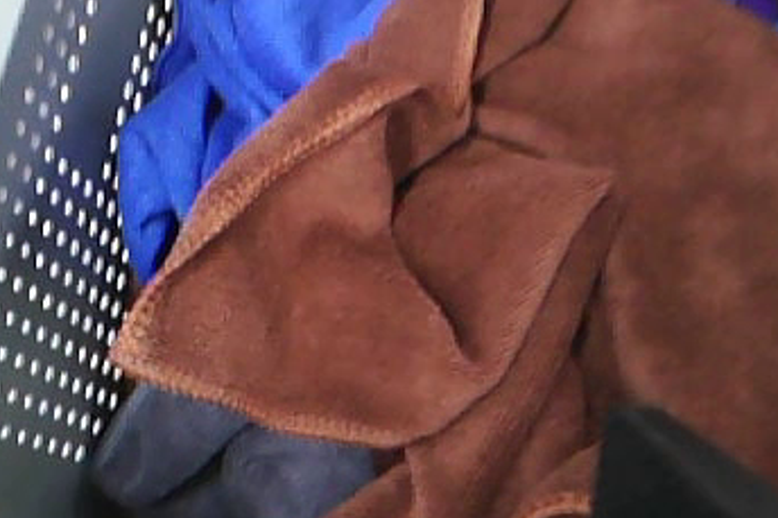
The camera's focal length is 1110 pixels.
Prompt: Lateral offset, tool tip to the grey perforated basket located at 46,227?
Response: Left 0.068 m

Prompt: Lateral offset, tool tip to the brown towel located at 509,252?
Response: Right 0.062 m

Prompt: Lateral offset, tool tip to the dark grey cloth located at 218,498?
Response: Left 0.016 m

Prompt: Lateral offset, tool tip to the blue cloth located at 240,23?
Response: Left 0.009 m

